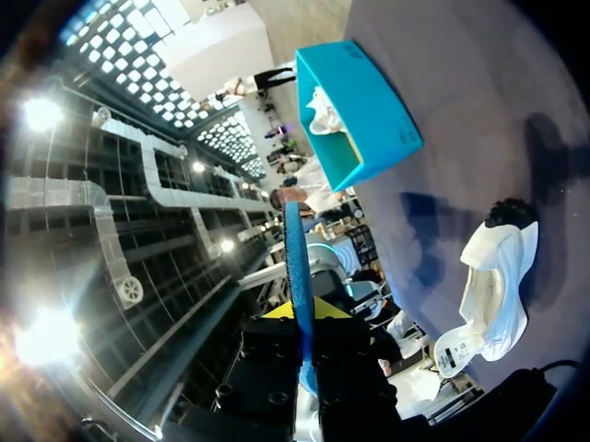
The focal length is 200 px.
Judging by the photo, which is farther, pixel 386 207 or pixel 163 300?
pixel 163 300

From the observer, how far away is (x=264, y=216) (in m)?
7.94

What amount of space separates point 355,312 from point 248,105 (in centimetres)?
774.7

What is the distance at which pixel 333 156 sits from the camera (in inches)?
25.45

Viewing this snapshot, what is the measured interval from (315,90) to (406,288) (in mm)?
774

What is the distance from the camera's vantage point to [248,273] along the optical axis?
7.05 metres

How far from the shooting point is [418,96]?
23.5 centimetres

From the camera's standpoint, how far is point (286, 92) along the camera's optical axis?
4.34 meters

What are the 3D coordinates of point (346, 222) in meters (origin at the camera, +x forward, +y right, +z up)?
(4.532, 0.899, 0.094)

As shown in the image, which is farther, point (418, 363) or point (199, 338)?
point (199, 338)

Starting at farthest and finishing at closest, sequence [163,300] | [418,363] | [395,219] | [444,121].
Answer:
[163,300], [418,363], [395,219], [444,121]

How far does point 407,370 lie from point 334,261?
3447 mm

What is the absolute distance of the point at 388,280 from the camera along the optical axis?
0.92 metres

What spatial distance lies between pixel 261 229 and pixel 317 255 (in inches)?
295.81

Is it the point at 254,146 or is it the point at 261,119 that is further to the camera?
the point at 254,146

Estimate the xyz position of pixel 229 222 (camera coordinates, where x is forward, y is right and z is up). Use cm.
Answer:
(712.5, -307.5, 15.5)

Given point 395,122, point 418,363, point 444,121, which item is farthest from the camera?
point 418,363

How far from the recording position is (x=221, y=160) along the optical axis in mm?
7041

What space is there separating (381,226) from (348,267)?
2852mm

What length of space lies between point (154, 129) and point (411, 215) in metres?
7.24

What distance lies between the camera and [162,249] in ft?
13.04

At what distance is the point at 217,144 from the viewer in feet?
21.49

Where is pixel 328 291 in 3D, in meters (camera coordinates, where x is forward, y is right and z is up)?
(0.244, 0.027, -0.085)
